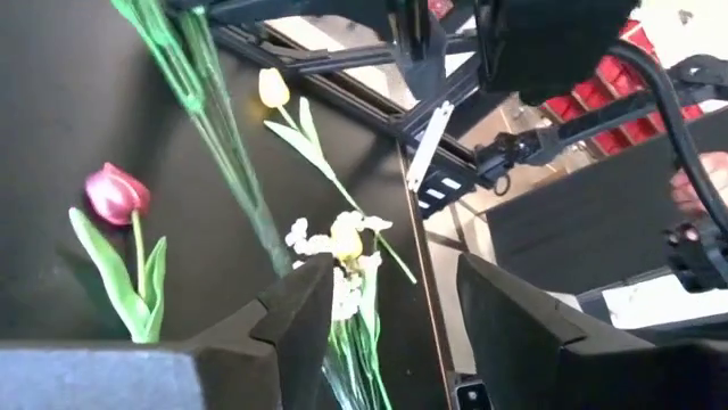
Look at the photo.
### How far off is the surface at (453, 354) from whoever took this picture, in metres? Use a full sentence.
The depth of the surface at (453, 354) is 0.468 m.

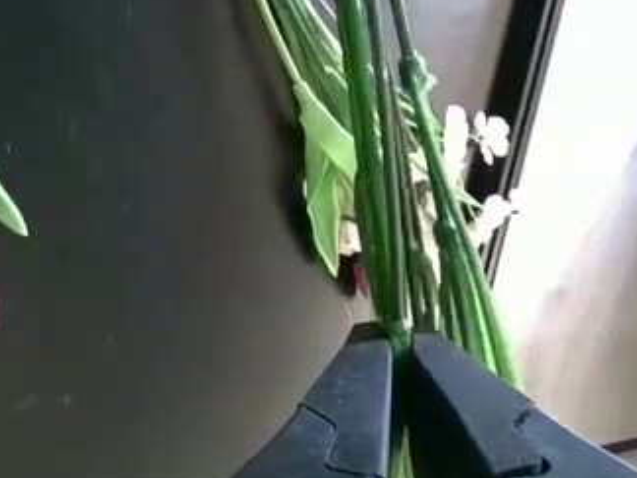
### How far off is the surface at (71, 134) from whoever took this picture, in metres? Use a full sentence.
The depth of the surface at (71, 134) is 0.289 m.

